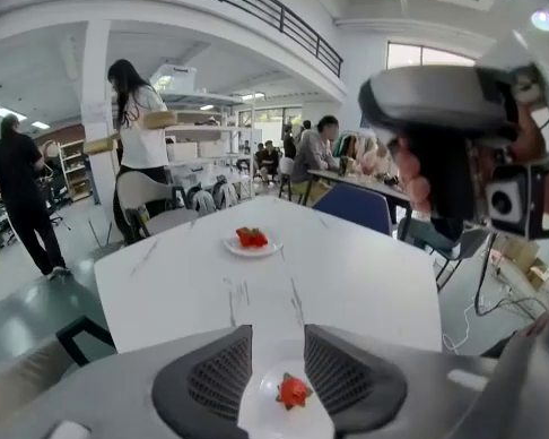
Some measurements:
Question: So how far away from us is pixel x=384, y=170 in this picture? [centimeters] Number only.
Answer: 194.8

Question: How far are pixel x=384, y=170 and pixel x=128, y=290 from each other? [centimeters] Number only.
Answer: 251.5

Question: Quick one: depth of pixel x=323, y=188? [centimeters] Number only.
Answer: 188.6

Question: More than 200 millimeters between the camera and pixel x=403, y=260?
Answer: Yes

